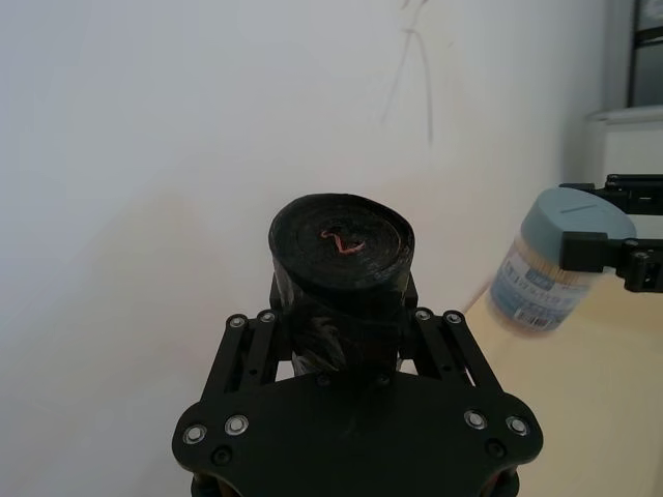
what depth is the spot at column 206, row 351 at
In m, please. About 0.267 meters.
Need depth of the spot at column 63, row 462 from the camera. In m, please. 0.207 meters or so.
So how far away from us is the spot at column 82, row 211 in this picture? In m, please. 0.209 meters from the camera.
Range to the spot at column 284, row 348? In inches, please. Roughly 5.9 inches.
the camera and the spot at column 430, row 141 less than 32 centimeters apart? no
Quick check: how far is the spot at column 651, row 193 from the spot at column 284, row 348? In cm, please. It comes to 19.9 centimeters.
